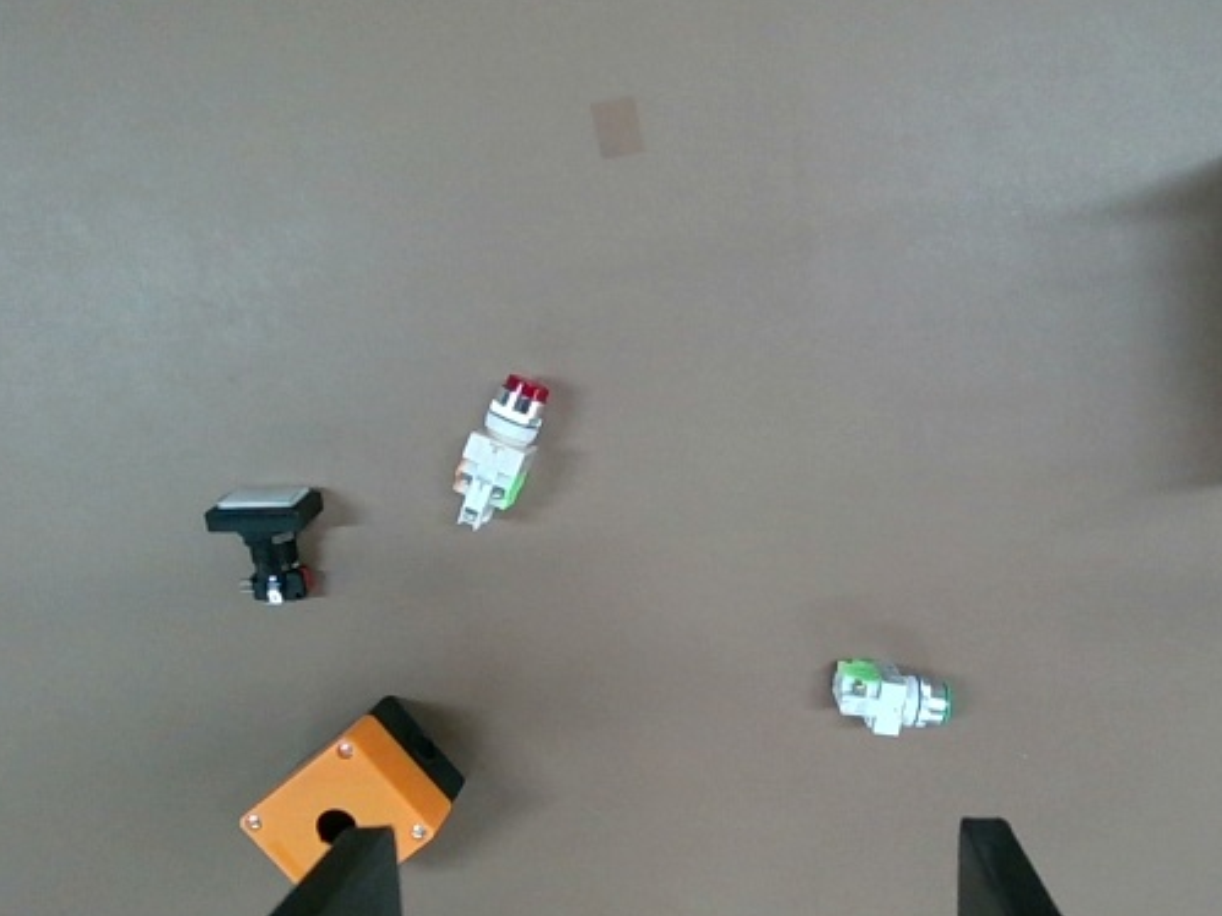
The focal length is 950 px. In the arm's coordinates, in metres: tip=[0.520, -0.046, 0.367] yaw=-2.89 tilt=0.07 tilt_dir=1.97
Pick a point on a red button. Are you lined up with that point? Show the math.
Red button: at (500, 449)
Spot straight below the gripper: (719, 491)
Gap right in the picture ≈ -0.114 m
Gap up in the picture ≈ 0.029 m
Picture right, in the arm's axes = (cos(yaw), sin(yaw)) = (cos(-2.89), sin(-2.89)) = (-0.969, -0.249)
Picture up, in the arm's axes = (-sin(yaw), cos(yaw)) = (0.249, -0.969)
Move = gap right * picture right + gap up * picture up = -0.114 * (-0.969, -0.249) + 0.029 * (0.249, -0.969) = (0.118, 0.000) m
Target = tip + move = (0.520, -0.046) + (0.118, 0.000) = (0.638, -0.046) m
Distance to move = sqrt(0.118^2 + 0.000^2) = 0.118 m
Lined up (within 0.02 m)? 0.118 >= 0.02, so no
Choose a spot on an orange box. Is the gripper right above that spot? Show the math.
Orange box: at (351, 787)
Spot straight below the gripper: (719, 491)
Gap right in the picture ≈ -0.192 m
Gap up in the picture ≈ -0.141 m
Picture right, in the arm's axes = (cos(yaw), sin(yaw)) = (cos(-2.89), sin(-2.89)) = (-0.969, -0.249)
Picture up, in the arm's axes = (-sin(yaw), cos(yaw)) = (0.249, -0.969)
Move = gap right * picture right + gap up * picture up = -0.192 * (-0.969, -0.249) + (-0.141) * (0.249, -0.969) = (0.151, 0.184) m
Target = tip + move = (0.520, -0.046) + (0.151, 0.184) = (0.671, 0.138) m
Distance to move = sqrt(0.151^2 + 0.184^2) = 0.238 m
Lined up (within 0.02 m)? 0.238 >= 0.02, so no
